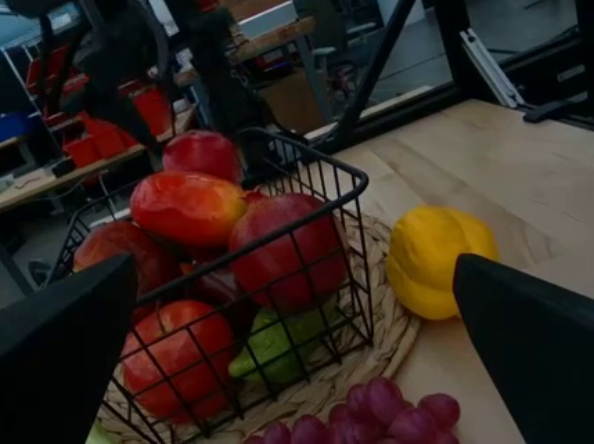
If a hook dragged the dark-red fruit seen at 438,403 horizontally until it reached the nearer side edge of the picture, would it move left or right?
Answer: right
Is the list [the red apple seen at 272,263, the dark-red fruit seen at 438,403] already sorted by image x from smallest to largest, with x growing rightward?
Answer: yes
